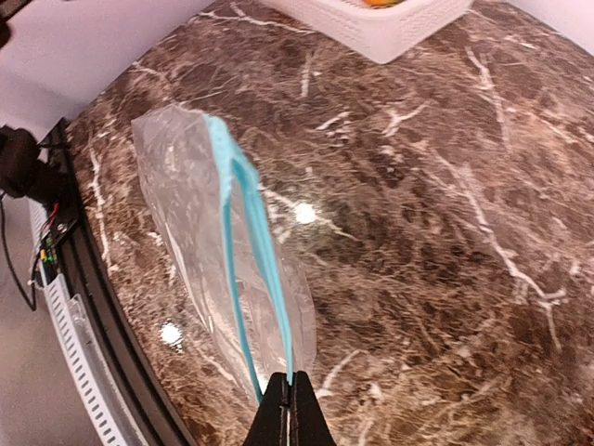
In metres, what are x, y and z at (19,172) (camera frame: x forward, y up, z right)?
(0.320, 0.070, -0.365)

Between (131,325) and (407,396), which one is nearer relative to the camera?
(407,396)

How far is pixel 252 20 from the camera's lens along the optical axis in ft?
1.477

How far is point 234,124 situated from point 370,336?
0.917ft

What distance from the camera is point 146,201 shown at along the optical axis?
36.7cm

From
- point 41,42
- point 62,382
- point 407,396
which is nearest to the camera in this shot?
point 407,396

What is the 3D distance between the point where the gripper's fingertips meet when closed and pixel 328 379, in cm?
17.4

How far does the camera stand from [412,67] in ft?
1.092

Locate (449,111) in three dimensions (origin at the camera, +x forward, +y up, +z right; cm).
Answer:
(30.0, 12.2, 17.5)

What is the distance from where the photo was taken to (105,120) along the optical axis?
1.527ft

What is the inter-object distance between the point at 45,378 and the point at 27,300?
0.115 meters

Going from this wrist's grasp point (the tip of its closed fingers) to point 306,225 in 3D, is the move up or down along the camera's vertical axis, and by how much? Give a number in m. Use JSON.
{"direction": "up", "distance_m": 0.050}

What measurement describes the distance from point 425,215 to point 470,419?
18.6 cm

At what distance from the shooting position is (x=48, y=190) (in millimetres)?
390

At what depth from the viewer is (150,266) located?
0.331m

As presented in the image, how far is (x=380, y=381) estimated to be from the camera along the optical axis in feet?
0.764

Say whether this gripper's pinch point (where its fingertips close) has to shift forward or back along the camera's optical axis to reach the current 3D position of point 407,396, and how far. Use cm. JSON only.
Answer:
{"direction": "forward", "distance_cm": 12.8}

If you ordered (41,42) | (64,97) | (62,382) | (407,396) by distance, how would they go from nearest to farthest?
(407,396), (62,382), (41,42), (64,97)

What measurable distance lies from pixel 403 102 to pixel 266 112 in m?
0.159

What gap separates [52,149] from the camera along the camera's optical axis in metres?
0.474

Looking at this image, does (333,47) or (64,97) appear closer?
(333,47)

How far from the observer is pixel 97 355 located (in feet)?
1.011

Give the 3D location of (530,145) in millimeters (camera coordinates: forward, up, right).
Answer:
(262, 82, 255)

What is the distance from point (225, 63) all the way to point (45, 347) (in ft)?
1.604

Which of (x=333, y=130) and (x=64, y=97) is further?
(x=64, y=97)

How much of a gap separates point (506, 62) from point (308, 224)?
12.92 inches

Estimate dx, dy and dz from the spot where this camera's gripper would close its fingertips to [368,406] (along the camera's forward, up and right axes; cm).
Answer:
(13.4, -9.9, 6.5)
